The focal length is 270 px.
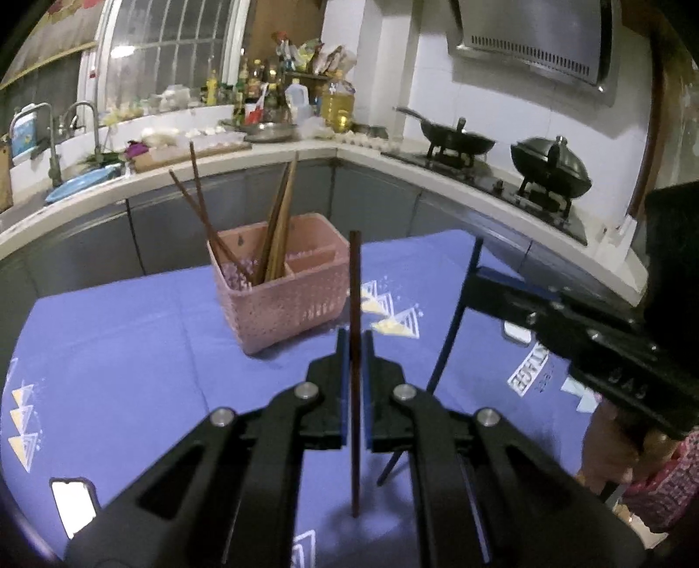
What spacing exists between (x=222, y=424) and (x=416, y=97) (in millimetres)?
1486

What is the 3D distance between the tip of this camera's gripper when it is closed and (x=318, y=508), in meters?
0.19

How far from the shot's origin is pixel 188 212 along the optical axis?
0.66m

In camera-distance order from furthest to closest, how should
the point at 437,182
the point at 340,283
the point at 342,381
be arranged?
1. the point at 437,182
2. the point at 340,283
3. the point at 342,381

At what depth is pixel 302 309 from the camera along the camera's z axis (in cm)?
32.4

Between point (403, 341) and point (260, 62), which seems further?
point (260, 62)

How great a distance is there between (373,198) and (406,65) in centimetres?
81.1

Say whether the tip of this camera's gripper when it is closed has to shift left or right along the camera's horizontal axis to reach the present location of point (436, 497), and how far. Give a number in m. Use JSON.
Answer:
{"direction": "right", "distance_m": 0.018}

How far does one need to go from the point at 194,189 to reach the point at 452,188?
0.74 meters

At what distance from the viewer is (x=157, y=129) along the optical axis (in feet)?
2.51

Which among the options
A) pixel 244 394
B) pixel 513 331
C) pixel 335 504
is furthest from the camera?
pixel 513 331

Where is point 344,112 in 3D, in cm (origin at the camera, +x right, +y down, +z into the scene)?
(-4.3, -76.0, 106.9)

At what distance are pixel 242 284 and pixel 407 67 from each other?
1.34 meters

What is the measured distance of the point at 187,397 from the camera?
237 mm

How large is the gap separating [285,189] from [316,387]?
0.970ft

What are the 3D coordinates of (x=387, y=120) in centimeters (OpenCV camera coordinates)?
(17.4, -80.8, 120.9)

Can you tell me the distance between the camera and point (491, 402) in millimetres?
303

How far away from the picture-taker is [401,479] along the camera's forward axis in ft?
0.71

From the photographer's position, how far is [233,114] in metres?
1.00

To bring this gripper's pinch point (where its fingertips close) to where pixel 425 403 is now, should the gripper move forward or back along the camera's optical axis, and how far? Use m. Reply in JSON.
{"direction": "back", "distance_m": 0.059}

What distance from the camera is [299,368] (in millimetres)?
307

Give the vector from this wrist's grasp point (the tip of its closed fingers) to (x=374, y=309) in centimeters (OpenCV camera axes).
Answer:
(3.3, 1.3, 28.5)

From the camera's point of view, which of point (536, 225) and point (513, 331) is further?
point (536, 225)

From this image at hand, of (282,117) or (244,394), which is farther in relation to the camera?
(282,117)

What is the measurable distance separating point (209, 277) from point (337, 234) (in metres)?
0.23

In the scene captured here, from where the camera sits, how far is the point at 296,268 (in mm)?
350

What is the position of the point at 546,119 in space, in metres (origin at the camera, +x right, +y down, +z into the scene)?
(0.817, -0.673, 0.770)
